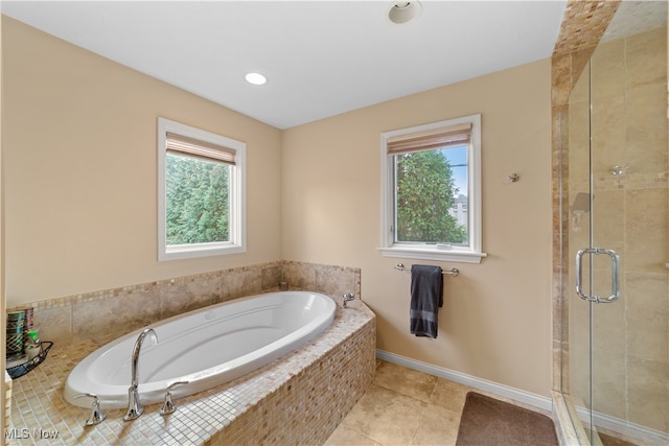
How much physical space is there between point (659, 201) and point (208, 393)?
2469 millimetres

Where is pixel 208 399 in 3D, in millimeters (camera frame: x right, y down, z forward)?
(-574, 805, 1243)

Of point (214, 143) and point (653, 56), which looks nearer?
point (653, 56)

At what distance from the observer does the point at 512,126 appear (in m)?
1.92

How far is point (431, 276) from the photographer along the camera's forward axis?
213 centimetres

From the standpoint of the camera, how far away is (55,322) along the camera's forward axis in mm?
1636

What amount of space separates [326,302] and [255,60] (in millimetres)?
1954

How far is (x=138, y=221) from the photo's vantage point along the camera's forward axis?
1993mm

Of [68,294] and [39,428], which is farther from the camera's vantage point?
[68,294]

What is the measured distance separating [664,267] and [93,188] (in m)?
3.36

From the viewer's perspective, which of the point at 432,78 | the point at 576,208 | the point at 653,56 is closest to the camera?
the point at 653,56

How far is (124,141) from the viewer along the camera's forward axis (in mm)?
1911

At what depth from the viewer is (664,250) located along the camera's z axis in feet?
4.69

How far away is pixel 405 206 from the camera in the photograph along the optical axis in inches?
96.5

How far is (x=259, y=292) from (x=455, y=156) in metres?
2.26

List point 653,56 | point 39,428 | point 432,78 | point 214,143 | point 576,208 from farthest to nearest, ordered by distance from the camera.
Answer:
point 214,143
point 432,78
point 576,208
point 653,56
point 39,428

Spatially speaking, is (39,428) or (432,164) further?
(432,164)

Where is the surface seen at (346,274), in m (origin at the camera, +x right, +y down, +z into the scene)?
(0.12, 0.50, 2.67)

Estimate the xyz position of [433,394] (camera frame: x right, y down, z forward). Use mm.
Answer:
(722, 1253, 1994)

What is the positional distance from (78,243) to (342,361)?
1.84 m

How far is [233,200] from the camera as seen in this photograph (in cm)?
275

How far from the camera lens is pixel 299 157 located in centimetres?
302

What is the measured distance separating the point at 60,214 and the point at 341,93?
2117 mm
